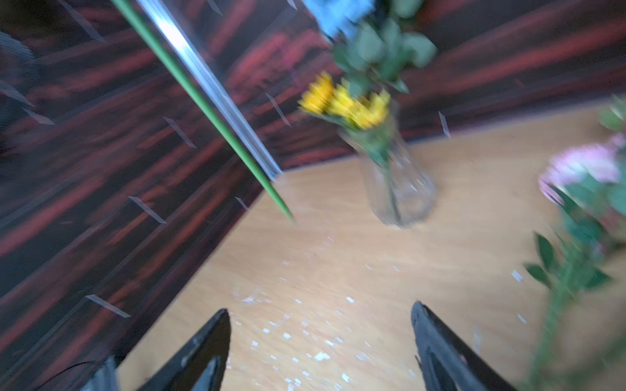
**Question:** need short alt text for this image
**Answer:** Gripper view of a wooden table with flowers in a glass vase and a pink bloom lying beside it.

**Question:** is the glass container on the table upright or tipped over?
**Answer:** Upright

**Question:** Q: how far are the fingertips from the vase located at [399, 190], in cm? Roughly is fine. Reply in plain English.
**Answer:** Roughly 30 cm.

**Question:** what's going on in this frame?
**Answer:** A tilted, blurry wrist-camera view of a wooden table with a clear vase of yellow and blue flowers, a pink flower lying to the right, a green stem held up at the upper left, and two dark gripper fingers at the bottom.

